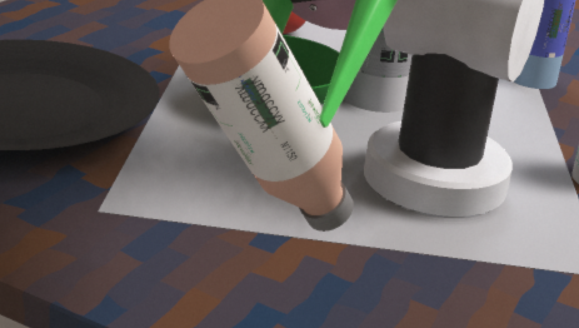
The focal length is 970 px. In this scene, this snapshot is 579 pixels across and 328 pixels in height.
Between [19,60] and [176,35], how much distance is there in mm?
587

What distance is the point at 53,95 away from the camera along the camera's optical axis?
3.176ft

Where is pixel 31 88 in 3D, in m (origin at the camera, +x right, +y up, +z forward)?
(-0.259, 0.076, 0.979)

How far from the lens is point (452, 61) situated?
79.4cm

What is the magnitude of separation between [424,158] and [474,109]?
0.204 feet

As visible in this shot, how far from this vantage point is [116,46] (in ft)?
3.645

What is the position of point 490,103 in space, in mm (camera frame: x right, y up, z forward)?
(174, 52, 827)

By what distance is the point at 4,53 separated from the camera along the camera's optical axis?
3.367 ft

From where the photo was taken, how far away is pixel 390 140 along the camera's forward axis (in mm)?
877

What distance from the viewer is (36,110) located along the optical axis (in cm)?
93.4

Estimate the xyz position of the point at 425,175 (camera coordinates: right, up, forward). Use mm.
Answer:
(117, -10, 823)

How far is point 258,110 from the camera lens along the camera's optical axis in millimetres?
483

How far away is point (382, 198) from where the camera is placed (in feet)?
2.797

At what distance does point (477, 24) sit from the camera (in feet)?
2.488
